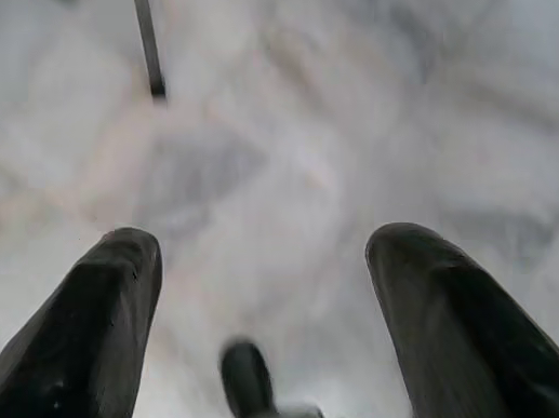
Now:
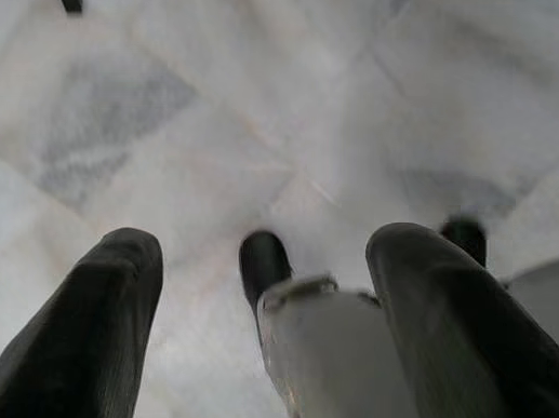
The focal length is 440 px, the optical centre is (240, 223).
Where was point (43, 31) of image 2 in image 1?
[133, 115]
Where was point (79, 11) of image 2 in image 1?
[163, 96]
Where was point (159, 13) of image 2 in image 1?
[230, 95]
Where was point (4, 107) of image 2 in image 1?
[99, 179]
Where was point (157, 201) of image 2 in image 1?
[238, 253]
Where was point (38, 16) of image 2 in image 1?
[128, 103]
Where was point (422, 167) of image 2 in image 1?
[467, 207]
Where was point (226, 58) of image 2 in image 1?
[290, 127]
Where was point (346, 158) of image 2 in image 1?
[401, 203]
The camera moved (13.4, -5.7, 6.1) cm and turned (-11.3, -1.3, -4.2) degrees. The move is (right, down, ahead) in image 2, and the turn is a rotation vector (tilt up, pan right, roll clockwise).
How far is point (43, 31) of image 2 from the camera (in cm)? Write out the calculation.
Same point in image 1: (133, 115)
Lens distortion: small
Without the rotation = (133, 115) rotated by (11.3, 1.3, 4.2) degrees = (148, 10)
Parallax in x = 148 - 43 = 105 px
Pixels from centre = 148 - 240 = -92 px
Depth = (focal length × move right - pixels from centre × move ahead) / parallax = (440 × 13.4 - (-92) × 6.1) / 105 = (5896 - (-561.2)) / 105 = 6457.2 / 105 = 61.5 cm
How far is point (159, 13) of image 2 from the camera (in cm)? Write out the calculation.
Same point in image 1: (230, 95)
Lens distortion: small
Without the rotation = (230, 95) rotated by (11.3, 1.3, 4.2) degrees = (253, -6)
Parallax in x = 253 - 159 = 94 px
Pixels from centre = 253 - 240 = 13 px
Depth = (focal length × move right - pixels from centre × move ahead) / parallax = (440 × 13.4 - 13 × 6.1) / 94 = (5896 - 79.3) / 94 = 5816.7 / 94 = 61.9 cm
